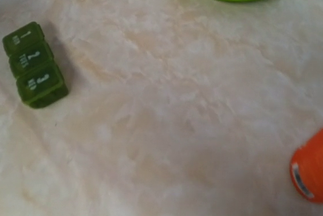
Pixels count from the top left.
**Does the container at (35,65) stretch wider than 53 millimetres? (Y/N)**
N.

